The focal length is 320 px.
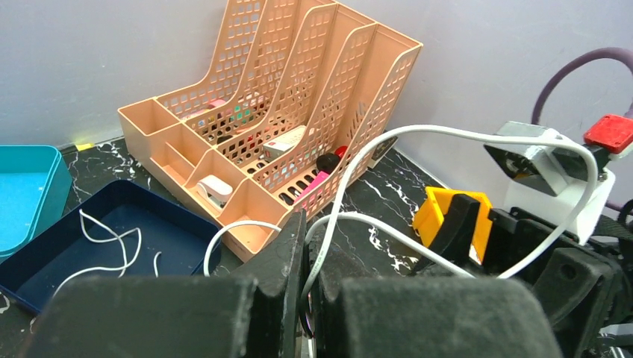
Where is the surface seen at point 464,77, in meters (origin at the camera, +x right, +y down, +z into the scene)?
(0.300, -0.203, 0.625)

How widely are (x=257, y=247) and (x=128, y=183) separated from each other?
20.9 centimetres

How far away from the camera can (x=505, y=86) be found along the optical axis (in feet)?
1.899

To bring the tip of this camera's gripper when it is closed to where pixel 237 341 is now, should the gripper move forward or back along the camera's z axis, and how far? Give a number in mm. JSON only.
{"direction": "back", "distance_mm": 117}

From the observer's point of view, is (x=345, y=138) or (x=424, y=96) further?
(x=424, y=96)

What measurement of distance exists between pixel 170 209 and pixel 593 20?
67.4 cm

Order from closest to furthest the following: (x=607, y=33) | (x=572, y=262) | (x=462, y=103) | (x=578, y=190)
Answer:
(x=572, y=262) < (x=578, y=190) < (x=607, y=33) < (x=462, y=103)

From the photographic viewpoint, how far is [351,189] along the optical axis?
0.632 meters

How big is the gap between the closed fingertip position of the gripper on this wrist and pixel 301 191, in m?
0.442

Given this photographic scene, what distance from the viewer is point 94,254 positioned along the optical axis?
0.432m

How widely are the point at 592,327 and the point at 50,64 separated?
0.663 meters

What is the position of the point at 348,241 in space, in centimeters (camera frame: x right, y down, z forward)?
(6.3, 9.9, 54.2)

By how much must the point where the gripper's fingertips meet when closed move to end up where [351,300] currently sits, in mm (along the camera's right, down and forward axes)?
(7, -6, -117)

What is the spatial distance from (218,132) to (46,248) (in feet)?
1.078

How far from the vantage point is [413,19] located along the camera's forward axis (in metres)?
0.657

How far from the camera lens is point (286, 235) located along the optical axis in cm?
11.5

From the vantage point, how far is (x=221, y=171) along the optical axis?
1.650 feet

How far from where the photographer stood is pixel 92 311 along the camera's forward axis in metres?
0.031

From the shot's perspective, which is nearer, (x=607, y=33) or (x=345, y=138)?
(x=607, y=33)

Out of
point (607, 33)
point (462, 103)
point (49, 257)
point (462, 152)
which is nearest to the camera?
point (49, 257)

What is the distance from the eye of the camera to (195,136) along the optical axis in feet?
1.694

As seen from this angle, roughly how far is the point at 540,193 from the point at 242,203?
0.391m

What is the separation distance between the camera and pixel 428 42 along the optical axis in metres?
0.650

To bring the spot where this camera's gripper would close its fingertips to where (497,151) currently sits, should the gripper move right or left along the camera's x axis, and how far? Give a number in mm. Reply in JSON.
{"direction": "right", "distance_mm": 115}

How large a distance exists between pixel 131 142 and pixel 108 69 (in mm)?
125

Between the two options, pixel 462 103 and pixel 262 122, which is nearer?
pixel 262 122

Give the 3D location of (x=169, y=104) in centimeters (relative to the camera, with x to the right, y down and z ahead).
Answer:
(-25.6, -14.2, 58.3)
